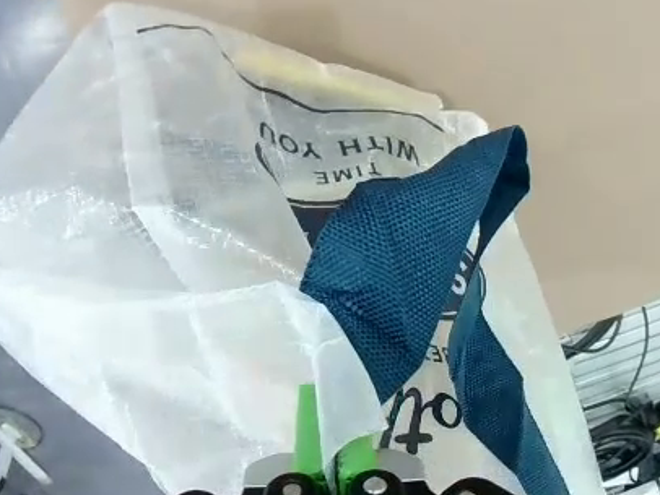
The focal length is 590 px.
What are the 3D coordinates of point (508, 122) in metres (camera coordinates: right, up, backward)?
(0.118, 0.085, -0.375)

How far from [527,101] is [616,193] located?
11.2 centimetres

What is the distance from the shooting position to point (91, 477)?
6.857 ft

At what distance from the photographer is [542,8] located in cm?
33.2

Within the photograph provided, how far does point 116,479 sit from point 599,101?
2.27m

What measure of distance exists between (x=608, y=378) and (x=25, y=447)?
204.1 centimetres

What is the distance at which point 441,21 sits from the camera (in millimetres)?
337

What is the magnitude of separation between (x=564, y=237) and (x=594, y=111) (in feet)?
0.35

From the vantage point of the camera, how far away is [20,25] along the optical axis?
122.6cm

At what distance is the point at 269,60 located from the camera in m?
0.33

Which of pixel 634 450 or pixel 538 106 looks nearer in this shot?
pixel 538 106

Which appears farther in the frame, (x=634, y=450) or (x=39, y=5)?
(x=39, y=5)

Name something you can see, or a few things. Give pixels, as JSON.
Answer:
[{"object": "navy strap", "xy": [405, 263]}]

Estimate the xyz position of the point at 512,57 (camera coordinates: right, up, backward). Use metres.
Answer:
(0.115, 0.123, -0.350)

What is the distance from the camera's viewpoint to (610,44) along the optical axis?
0.34m

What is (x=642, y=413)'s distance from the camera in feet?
2.71

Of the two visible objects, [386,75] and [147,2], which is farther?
[386,75]

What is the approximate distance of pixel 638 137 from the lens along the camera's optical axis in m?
0.38
